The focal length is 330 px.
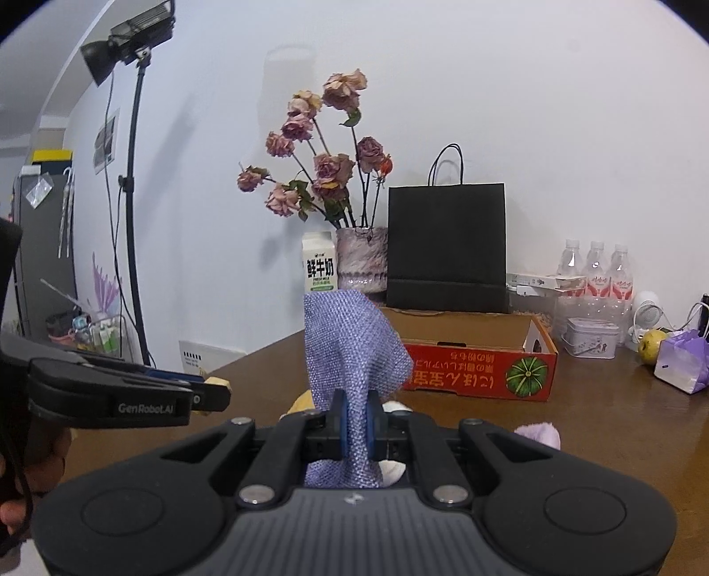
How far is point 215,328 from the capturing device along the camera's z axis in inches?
46.08

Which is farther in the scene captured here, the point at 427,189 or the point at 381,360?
the point at 427,189

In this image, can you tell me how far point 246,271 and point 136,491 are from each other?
105.9cm

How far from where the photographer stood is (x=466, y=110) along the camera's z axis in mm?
635

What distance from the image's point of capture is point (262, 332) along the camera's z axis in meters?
1.063

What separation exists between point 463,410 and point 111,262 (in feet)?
6.487

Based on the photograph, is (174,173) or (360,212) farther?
(174,173)

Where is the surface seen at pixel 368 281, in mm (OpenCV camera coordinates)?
(29, -85, 723)

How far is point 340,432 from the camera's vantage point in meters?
0.094

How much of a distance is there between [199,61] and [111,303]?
1.424 meters

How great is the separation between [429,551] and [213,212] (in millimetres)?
1209

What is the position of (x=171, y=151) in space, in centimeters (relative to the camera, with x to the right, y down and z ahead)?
(-77.4, -71.0, 109.7)

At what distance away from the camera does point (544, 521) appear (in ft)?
0.138

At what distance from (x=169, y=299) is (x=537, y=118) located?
1.467 metres

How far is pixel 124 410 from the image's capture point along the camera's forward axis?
0.108 m

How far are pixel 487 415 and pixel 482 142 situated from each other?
60.8cm

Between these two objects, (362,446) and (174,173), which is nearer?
(362,446)

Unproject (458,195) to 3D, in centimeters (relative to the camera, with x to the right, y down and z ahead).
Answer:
(20.7, -24.9, 60.4)

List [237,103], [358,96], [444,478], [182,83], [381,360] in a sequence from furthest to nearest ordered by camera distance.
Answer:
[182,83] > [237,103] > [358,96] > [381,360] > [444,478]

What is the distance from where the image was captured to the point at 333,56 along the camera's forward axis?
730 millimetres

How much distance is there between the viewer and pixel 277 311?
1.015m

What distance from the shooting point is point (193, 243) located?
113.3cm

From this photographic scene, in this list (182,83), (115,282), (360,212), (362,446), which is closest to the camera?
(362,446)
